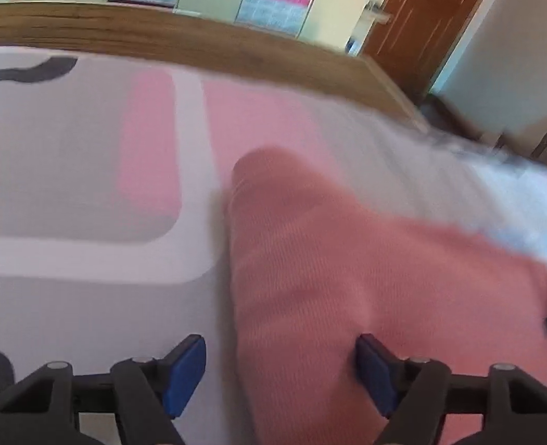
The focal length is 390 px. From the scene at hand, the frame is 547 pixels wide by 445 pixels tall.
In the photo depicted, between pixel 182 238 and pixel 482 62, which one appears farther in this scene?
pixel 482 62

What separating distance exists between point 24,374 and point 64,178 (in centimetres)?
9.4

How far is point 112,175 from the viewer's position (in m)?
0.173

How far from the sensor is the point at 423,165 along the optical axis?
289mm

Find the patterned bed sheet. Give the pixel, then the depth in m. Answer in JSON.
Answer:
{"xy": [28, 210], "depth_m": 0.141}

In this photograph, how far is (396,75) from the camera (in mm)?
2896

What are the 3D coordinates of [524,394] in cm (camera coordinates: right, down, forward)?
(5.8, 3.9, 6.9)

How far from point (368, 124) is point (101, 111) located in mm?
205

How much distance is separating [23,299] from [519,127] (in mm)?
2913

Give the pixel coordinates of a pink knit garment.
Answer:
(393,273)

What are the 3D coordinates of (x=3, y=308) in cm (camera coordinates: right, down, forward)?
(-9.6, 2.8, 11.0)

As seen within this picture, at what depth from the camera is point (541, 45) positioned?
2039 mm

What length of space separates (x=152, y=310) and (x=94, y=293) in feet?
0.074

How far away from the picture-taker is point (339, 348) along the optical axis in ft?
0.395

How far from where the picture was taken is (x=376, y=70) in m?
1.717

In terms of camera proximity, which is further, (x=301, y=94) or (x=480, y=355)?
(x=301, y=94)

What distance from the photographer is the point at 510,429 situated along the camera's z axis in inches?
2.16

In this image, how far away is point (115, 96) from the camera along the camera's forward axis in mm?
221

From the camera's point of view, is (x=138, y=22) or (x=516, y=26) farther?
(x=516, y=26)
